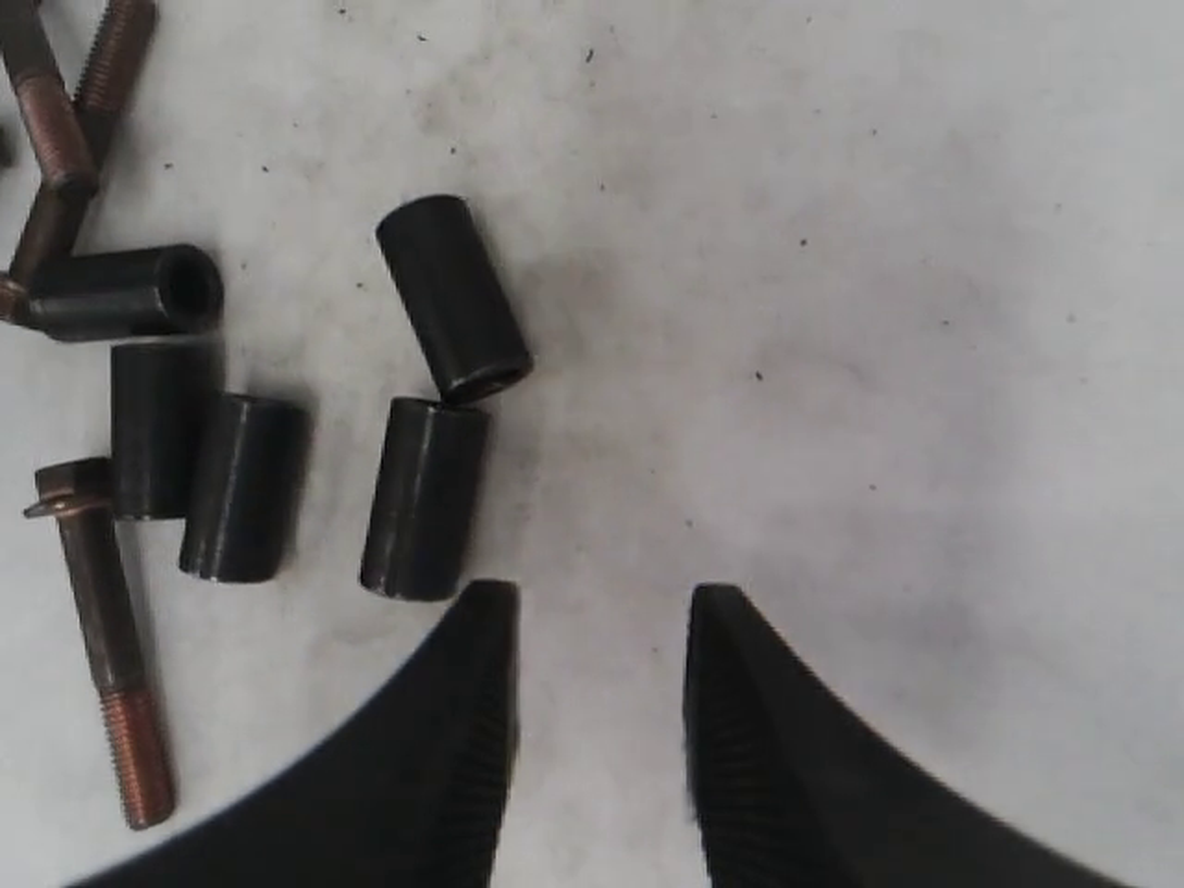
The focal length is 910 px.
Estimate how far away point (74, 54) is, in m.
0.204
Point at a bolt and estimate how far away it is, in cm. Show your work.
Location: (71, 489)
Endpoints: (62, 464), (134, 827)
Size in the image = sqrt((134 - 62)^2 + (827 - 464)^2) = 370 px
Physical size ≈ 7.3 cm
Distance = focal length * physical size / size in the image = 910 * 7.3 / 370 = 18.0 cm
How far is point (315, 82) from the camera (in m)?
0.185
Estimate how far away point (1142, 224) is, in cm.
14.0
